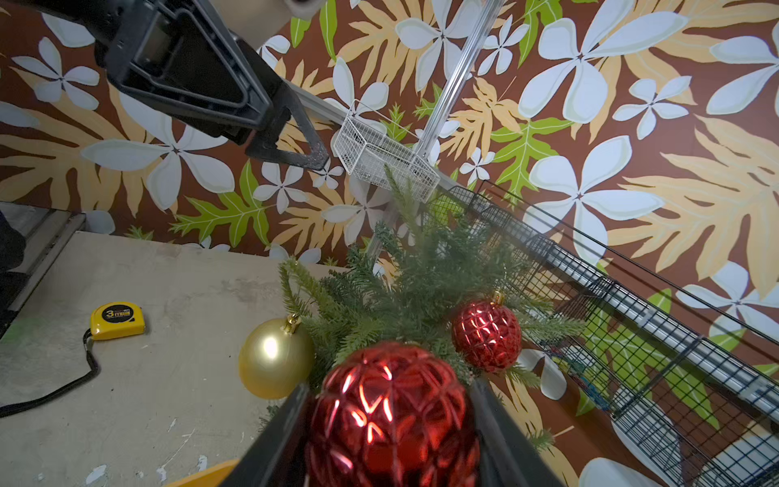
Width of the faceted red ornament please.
50 mm
